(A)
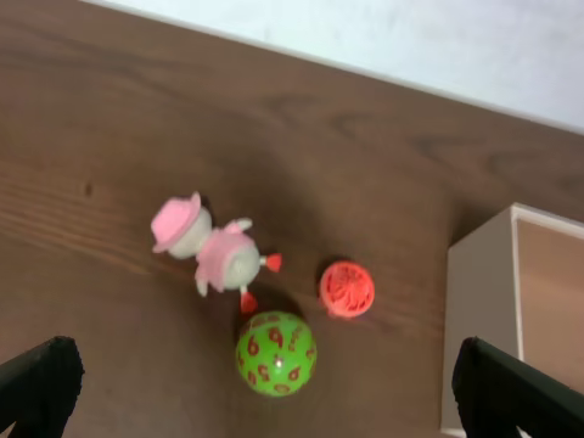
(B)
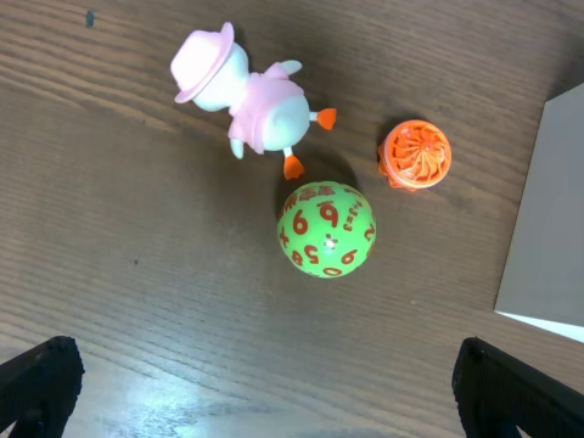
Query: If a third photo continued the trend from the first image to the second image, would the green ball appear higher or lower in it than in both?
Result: higher
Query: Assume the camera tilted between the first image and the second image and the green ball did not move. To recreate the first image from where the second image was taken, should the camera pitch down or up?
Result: up
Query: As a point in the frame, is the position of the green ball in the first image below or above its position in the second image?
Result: below
